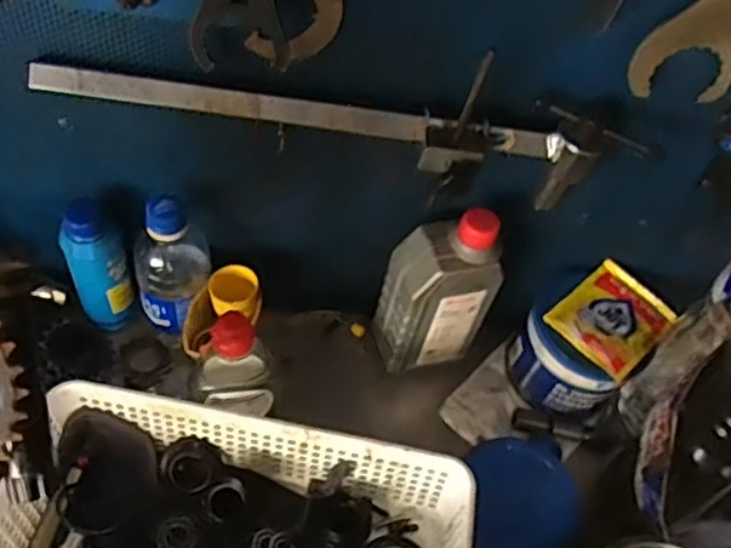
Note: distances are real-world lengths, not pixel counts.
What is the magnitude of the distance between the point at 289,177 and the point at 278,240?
0.078 m

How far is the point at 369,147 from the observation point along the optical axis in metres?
0.563

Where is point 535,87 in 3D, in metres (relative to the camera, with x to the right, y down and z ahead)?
(0.118, -0.130, 0.525)

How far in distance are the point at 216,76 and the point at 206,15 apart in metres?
0.056

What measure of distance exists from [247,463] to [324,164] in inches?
9.79

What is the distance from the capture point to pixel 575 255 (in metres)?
0.653

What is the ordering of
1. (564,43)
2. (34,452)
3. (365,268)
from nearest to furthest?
(34,452), (564,43), (365,268)

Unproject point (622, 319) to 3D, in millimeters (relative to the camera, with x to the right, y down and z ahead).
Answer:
(219, 39, 647)

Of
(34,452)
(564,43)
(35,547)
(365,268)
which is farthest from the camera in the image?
(365,268)

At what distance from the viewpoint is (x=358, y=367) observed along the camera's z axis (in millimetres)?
707

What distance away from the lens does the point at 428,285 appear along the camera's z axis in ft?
1.918

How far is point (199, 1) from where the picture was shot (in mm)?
453

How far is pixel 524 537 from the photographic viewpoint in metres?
0.589

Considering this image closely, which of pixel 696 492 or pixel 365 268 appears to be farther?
pixel 365 268

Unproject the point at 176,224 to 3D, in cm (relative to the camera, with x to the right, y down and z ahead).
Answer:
(-14.6, -3.8, 56.6)

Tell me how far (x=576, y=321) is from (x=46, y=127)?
454 millimetres

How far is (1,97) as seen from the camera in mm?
525

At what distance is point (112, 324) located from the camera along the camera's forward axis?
66.5 cm

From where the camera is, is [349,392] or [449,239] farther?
[349,392]

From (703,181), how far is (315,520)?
40.7cm

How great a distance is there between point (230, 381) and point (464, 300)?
0.202 meters

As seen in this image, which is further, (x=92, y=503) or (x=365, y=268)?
(x=365, y=268)

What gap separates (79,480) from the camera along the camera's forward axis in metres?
0.582
